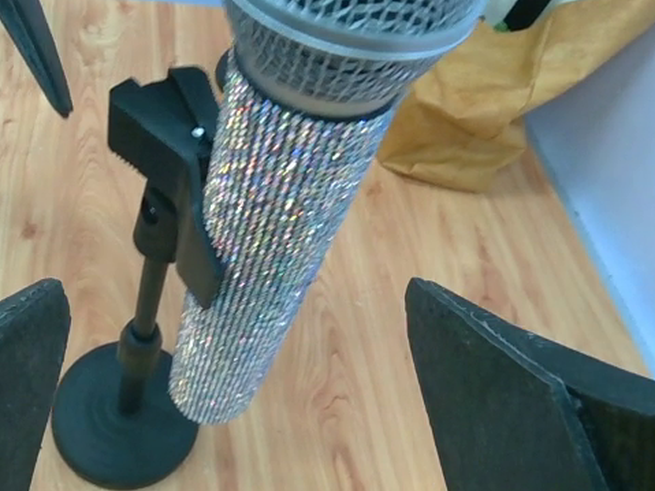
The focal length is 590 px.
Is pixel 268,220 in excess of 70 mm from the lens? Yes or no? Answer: Yes
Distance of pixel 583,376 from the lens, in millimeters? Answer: 91 mm
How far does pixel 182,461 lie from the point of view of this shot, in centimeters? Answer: 42.5 cm
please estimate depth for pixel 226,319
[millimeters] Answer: 184 mm
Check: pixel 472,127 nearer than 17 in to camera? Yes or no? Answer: No
